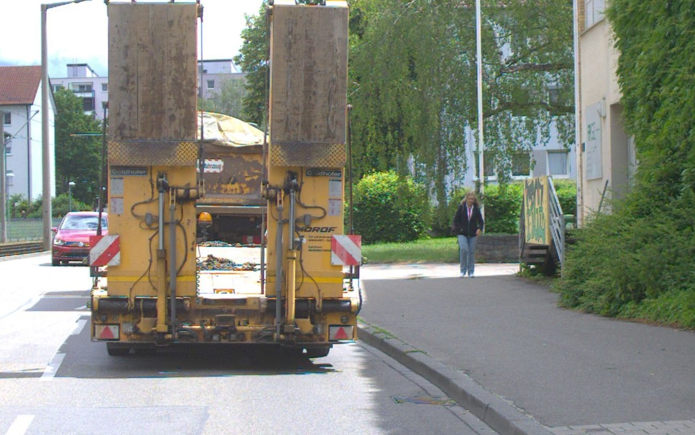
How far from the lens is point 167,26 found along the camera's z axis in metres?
16.5

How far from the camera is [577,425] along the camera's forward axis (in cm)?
1243

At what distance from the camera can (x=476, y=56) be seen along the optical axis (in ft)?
169

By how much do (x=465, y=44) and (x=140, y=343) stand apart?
32.5 m

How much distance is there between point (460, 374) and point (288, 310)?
5.61 ft

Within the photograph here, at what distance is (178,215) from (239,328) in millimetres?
1283

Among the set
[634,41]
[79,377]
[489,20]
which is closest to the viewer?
[79,377]

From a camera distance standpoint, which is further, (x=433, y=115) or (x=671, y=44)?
(x=433, y=115)

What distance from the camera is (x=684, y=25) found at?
25.8 meters

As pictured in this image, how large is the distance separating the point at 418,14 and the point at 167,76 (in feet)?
108

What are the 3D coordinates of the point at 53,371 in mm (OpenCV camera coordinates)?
(-2882, 1496, 17838)

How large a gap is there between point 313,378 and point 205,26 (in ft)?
11.6

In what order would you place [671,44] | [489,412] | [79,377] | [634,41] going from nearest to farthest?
[489,412], [79,377], [671,44], [634,41]

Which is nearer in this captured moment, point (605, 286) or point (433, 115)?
point (605, 286)

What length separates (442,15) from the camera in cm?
5277

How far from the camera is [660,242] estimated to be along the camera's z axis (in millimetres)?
21997

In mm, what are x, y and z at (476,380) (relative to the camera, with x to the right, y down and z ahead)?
(1109, 1393, 15761)

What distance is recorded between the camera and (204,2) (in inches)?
652

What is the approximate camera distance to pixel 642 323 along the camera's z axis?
21.5m

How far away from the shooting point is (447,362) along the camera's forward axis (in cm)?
1773

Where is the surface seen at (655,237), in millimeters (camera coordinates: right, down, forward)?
(3777, 242, 22596)

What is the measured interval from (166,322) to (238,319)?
67 cm

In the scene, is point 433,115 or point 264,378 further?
point 433,115
